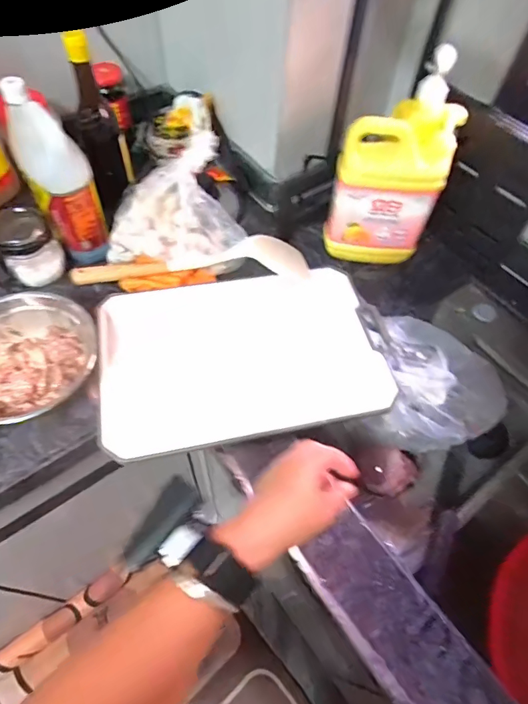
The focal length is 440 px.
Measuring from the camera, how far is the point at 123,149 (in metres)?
0.680

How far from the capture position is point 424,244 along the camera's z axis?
689 millimetres

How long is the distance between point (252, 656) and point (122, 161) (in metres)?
1.066

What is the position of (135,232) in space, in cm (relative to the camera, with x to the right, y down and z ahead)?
(-18.2, -17.0, 62.8)

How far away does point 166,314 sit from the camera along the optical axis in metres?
0.650

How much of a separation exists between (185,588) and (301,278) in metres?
0.484

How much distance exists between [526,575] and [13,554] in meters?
1.071

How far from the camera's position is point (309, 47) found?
57.2 cm

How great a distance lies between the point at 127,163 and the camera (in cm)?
70.1

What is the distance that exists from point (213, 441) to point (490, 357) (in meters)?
0.423

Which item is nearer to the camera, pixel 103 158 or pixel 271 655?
pixel 103 158

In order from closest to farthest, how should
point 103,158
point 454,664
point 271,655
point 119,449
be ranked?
point 454,664
point 119,449
point 103,158
point 271,655

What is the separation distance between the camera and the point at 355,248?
652mm

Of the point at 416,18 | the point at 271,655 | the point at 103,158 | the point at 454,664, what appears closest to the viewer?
the point at 454,664

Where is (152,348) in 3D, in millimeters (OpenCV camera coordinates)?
(-158, -5, 628)

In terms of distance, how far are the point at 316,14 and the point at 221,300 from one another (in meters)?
0.385

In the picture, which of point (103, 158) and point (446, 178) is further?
point (103, 158)

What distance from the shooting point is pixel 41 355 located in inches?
22.65

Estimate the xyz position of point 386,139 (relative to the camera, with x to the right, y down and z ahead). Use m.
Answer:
(0.150, -0.260, 0.541)

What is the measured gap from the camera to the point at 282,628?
103.4 cm

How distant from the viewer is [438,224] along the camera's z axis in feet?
2.181

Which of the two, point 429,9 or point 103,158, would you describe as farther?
point 103,158

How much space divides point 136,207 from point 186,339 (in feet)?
0.654
